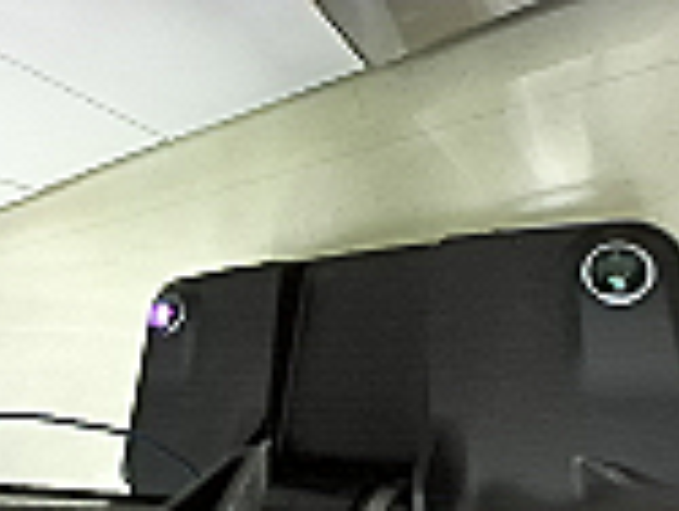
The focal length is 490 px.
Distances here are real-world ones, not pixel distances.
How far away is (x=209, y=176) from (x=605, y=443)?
3.004 feet

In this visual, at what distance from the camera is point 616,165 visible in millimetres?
683

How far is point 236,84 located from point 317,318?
0.462 meters

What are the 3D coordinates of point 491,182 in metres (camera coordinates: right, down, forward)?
(0.241, -0.117, 0.766)

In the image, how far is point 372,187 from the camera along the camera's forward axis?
86.8 cm

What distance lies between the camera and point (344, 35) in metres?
0.733

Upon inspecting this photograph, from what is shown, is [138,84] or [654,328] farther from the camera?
[138,84]

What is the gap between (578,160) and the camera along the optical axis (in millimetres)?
709

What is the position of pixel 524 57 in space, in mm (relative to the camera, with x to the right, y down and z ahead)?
(298, -320, 776)

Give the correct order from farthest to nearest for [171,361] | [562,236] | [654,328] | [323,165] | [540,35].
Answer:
[323,165] > [540,35] > [171,361] > [562,236] > [654,328]

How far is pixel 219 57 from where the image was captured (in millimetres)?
776

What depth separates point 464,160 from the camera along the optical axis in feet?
2.604

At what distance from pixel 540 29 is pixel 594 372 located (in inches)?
23.67

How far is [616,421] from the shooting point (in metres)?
0.384

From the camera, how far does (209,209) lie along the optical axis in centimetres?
106.1

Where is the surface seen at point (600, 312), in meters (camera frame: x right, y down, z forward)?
(0.222, 0.049, 0.408)

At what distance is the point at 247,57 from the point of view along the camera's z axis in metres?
0.777

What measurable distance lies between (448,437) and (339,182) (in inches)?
22.23

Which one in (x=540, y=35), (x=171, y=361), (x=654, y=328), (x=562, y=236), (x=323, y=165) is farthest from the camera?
(x=323, y=165)

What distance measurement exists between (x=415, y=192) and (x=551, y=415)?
0.487 meters

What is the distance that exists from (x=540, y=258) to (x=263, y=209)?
0.642 metres

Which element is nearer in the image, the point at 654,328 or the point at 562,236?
the point at 654,328

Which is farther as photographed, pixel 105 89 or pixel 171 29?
pixel 105 89
